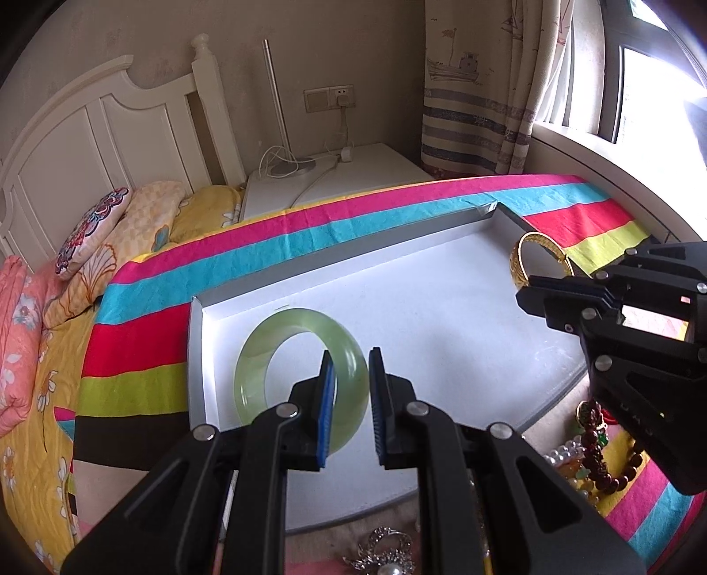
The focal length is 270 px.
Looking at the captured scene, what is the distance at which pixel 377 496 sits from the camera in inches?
4.41

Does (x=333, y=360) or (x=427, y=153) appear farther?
(x=427, y=153)

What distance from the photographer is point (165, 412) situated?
0.149 metres

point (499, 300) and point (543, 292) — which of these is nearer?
point (543, 292)

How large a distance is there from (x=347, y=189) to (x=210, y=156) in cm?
53.0

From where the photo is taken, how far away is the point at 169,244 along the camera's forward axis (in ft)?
2.060

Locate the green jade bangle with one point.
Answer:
(265, 354)

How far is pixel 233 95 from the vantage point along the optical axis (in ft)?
2.176

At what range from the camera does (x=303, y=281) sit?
0.215 metres

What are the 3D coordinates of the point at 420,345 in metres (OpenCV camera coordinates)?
(0.045, 0.036, 0.172)

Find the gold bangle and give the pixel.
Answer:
[516,262]

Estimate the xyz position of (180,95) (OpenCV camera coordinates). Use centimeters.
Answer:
(-54.5, -62.1, 56.6)

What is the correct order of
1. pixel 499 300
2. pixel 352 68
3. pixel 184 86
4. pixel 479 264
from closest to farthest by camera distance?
pixel 499 300 → pixel 479 264 → pixel 184 86 → pixel 352 68

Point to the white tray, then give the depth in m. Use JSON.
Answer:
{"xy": [442, 319], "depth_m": 0.185}

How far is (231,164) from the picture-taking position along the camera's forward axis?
789 mm

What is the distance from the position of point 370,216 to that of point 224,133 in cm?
74.2

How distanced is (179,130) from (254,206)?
1.456 feet

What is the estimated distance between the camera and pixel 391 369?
0.163 m

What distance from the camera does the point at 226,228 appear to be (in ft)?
1.000

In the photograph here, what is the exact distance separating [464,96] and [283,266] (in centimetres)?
71.1
